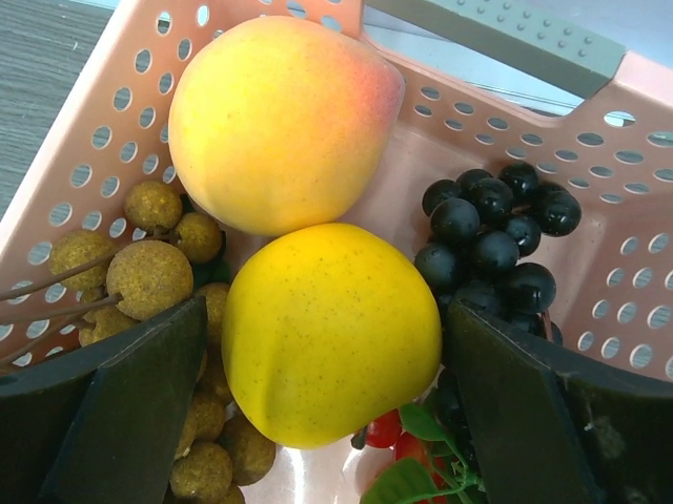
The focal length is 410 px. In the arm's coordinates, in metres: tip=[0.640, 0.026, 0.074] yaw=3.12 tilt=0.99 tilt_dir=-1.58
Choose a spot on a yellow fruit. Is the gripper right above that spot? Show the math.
Yellow fruit: pixel (332, 331)
Going straight down, the gripper lands at: (324, 306)
Error right in the picture ~ 0.004 m
Error up in the picture ~ -0.008 m
Picture right, in the arm's axes = (cos(yaw), sin(yaw)) = (cos(3.12), sin(3.12)) = (-1.000, 0.022)
Picture up, in the arm's axes = (-sin(yaw), cos(yaw)) = (-0.022, -1.000)
Move = error right * picture right + error up * picture up = 0.004 * (-1.000, 0.022) + (-0.008) * (-0.022, -1.000) = (-0.004, 0.008) m
Target = tip + move = (0.640, 0.026) + (-0.004, 0.008) = (0.636, 0.034) m
Length of the move = sqrt((-0.004)**2 + 0.008**2) = 0.009 m
Lined up (within 0.02 m)? 0.009 < 0.02, so yes
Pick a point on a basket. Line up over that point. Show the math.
Basket: pixel (106, 142)
Going straight down, the gripper lands at: (324, 306)
Error right in the picture ~ -0.074 m
Error up in the picture ~ 0.056 m
Picture right, in the arm's axes = (cos(yaw), sin(yaw)) = (cos(3.12), sin(3.12)) = (-1.000, 0.022)
Picture up, in the arm's axes = (-sin(yaw), cos(yaw)) = (-0.022, -1.000)
Move = error right * picture right + error up * picture up = -0.074 * (-1.000, 0.022) + 0.056 * (-0.022, -1.000) = (0.073, -0.058) m
Target = tip + move = (0.640, 0.026) + (0.073, -0.058) = (0.713, -0.032) m
Length of the move = sqrt(0.073**2 + (-0.058)**2) = 0.093 m
Lined up before moving (within 0.02 m)? 0.093 >= 0.02, so no
